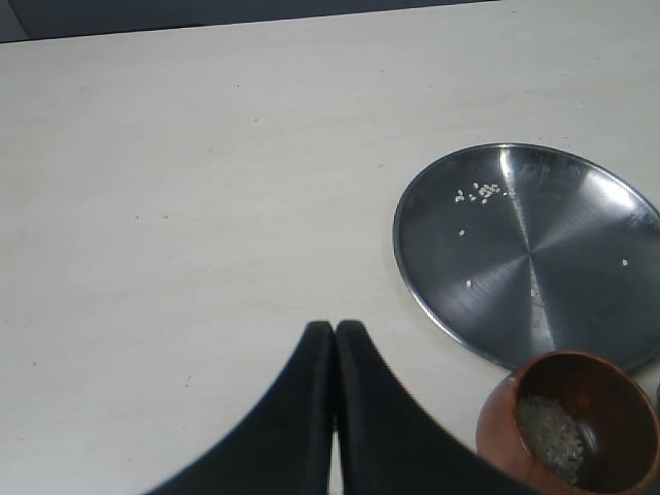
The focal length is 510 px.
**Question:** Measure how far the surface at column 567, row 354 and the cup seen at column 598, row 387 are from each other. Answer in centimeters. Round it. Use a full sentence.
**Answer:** In the real scene, the surface at column 567, row 354 and the cup seen at column 598, row 387 are separated by 3 cm, point to point.

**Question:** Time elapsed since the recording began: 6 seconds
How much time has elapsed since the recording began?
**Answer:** 6 seconds

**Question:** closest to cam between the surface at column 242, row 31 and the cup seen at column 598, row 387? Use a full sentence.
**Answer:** Between the surface at column 242, row 31 and the cup seen at column 598, row 387, the one that comes first in depth is the cup seen at column 598, row 387.

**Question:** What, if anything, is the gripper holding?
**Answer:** Nothing

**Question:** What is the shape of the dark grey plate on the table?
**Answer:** The dark grey plate is round.

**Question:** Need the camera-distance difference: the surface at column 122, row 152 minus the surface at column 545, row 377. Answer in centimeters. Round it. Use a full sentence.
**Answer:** From the viewpoint, the surface at column 122, row 152 is farther than the surface at column 545, row 377 by approximately 17 cm.

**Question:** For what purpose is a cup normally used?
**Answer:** Holding liquids for drinking

